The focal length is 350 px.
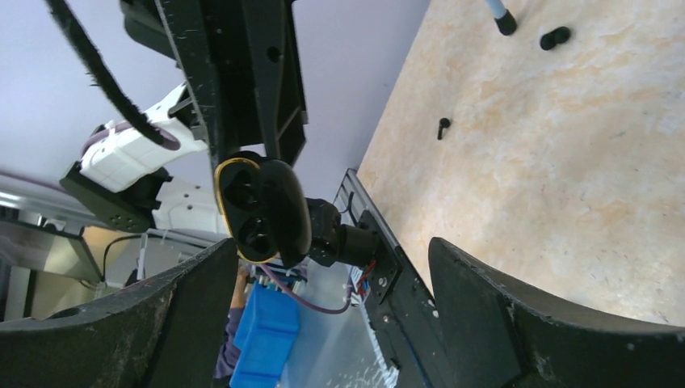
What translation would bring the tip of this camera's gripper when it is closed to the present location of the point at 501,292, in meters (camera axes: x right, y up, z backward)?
(0.045, -0.005, 0.058)

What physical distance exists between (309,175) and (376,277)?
37.5 cm

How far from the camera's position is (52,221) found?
754 mm

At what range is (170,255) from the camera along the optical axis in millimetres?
821

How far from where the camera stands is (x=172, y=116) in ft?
1.094

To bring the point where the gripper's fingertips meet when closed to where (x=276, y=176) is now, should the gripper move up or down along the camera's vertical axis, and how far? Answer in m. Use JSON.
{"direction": "up", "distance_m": 0.029}

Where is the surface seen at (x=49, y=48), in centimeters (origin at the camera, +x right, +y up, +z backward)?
(-54.7, 27.5, -64.4)

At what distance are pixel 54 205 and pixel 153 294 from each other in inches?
34.54

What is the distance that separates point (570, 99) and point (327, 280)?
0.578 metres

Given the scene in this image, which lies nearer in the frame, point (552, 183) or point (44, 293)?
point (552, 183)

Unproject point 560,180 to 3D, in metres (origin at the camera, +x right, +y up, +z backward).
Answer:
(0.187, 0.014, -0.299)

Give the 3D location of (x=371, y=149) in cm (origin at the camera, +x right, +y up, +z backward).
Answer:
(6.2, 10.1, -76.0)

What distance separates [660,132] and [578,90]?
3.45 inches

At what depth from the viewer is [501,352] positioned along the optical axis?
79 mm

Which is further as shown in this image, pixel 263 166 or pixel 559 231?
pixel 559 231

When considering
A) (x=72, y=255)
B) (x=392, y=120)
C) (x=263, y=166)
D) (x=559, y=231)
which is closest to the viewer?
(x=263, y=166)

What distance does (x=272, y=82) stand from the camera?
0.184 meters

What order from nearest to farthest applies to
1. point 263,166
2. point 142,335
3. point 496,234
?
point 142,335, point 263,166, point 496,234

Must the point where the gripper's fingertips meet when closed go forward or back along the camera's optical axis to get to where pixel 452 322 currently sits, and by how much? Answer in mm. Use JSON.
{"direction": "back", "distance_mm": 37}

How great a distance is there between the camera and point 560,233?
0.285 m

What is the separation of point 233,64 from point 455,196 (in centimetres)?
31.4

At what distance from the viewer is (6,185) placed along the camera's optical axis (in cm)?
72.4

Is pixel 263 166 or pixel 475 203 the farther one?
pixel 475 203

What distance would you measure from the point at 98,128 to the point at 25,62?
38.2cm

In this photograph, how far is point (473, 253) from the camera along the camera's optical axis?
14.65 inches

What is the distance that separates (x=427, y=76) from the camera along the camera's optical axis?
60.3 cm

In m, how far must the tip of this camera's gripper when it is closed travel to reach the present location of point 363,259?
0.421
